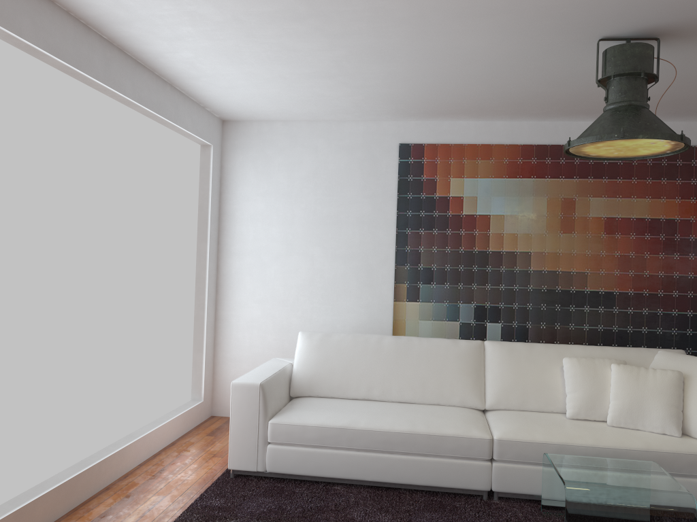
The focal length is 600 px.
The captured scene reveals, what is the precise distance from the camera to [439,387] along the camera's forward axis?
397cm

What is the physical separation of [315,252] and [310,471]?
1.97 metres

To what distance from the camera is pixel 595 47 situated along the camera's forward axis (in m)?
3.16

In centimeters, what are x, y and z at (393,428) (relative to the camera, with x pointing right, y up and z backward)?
(26, -97, -348)

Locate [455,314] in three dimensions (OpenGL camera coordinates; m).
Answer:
(0.85, -0.43, -4.83)

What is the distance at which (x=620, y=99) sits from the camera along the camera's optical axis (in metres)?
2.94

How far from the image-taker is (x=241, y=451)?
3583 mm

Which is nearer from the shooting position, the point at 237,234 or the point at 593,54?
the point at 593,54

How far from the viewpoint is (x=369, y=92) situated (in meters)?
4.14

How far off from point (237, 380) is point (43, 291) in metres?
3.44

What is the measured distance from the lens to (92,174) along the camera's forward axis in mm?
6277

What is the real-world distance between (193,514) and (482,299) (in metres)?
2.72

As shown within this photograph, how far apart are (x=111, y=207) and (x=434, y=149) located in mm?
3546

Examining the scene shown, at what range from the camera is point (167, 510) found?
10.3 feet

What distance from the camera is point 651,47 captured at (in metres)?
2.92

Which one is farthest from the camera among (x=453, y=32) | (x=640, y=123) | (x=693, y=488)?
(x=693, y=488)

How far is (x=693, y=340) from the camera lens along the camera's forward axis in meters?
4.58

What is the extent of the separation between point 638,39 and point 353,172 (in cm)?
244

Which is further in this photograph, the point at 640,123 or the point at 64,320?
the point at 64,320

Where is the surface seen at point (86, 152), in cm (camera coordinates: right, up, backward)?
(-271, 112, -624)

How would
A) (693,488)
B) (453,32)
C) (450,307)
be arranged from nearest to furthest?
(453,32), (693,488), (450,307)

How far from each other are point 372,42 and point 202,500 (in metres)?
2.62

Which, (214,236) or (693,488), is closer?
(693,488)
